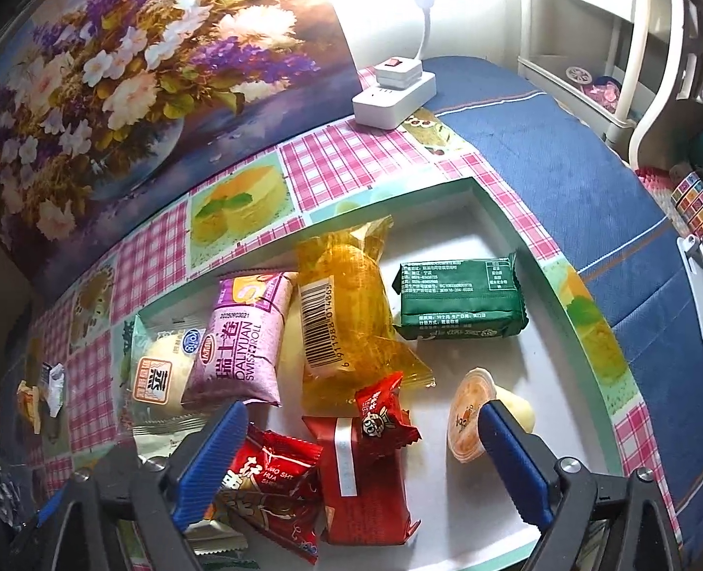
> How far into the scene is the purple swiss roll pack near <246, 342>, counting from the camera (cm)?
16.0
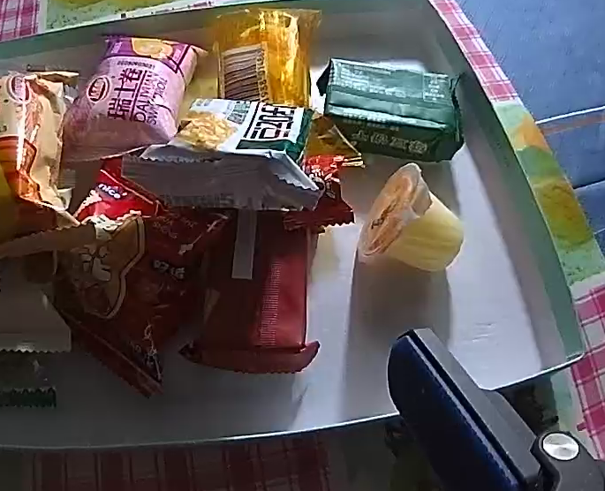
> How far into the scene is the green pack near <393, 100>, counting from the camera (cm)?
26.9
